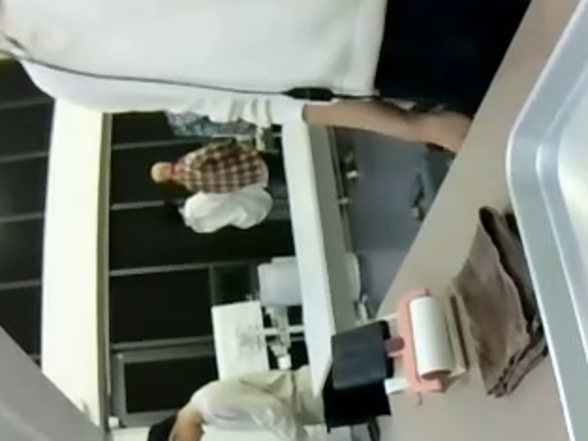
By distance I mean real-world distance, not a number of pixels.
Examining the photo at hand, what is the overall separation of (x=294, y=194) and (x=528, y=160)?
1.934 metres

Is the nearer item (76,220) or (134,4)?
(134,4)

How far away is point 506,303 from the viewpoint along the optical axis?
674 mm

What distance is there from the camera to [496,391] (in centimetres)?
71.2

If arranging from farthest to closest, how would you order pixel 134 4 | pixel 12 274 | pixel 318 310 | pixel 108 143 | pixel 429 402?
pixel 108 143 → pixel 12 274 → pixel 318 310 → pixel 429 402 → pixel 134 4

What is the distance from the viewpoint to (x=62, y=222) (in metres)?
6.967

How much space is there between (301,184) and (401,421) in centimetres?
134.7

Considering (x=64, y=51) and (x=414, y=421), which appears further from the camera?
(x=414, y=421)

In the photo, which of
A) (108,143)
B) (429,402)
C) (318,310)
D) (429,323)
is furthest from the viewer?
(108,143)

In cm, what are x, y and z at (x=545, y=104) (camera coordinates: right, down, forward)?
(21.5, -10.5, 56.2)

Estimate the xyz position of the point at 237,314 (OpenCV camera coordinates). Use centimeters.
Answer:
(-47.3, 76.7, 562.8)

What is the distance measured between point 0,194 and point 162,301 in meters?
2.153

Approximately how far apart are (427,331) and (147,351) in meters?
6.187

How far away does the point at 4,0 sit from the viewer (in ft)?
2.402

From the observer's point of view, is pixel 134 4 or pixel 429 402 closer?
pixel 134 4

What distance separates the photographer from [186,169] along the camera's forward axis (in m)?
5.617

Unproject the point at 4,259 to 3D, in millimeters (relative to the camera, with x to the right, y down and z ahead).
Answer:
(-3005, 342, 6698)

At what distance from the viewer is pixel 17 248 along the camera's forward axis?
6.774m

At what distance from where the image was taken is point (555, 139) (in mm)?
573

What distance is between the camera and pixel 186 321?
688.4cm

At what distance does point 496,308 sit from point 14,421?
4011 mm

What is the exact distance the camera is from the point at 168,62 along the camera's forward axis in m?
0.784

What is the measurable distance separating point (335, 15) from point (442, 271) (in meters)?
0.372
